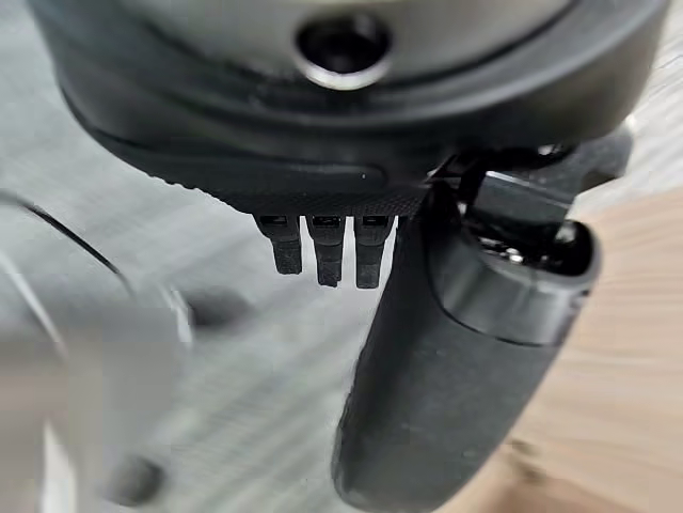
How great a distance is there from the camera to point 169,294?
372mm

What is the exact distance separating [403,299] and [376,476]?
0.056 meters

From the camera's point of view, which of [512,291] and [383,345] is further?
[383,345]

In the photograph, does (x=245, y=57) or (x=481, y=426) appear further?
(x=481, y=426)

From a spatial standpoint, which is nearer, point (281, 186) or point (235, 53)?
point (235, 53)

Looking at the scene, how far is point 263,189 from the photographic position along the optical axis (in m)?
0.068

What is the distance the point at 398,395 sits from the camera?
0.251 feet

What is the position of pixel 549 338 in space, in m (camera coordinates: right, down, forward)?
(0.035, 0.013, 0.059)

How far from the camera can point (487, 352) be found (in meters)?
0.063

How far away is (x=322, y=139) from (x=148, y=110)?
0.093 ft

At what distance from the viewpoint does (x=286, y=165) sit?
6.1cm

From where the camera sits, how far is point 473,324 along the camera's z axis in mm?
61

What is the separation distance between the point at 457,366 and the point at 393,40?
0.059 m

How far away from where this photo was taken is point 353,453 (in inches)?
3.68

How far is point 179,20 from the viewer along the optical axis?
1.72 inches

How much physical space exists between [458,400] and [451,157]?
0.169 feet

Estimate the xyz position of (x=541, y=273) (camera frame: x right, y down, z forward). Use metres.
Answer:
(0.030, 0.001, 0.053)

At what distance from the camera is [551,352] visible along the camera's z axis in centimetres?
6.2

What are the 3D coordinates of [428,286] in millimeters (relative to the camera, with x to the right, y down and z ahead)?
(14, 4, 63)

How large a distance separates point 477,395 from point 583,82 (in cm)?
6.0

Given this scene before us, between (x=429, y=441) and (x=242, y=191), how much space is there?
0.074 m
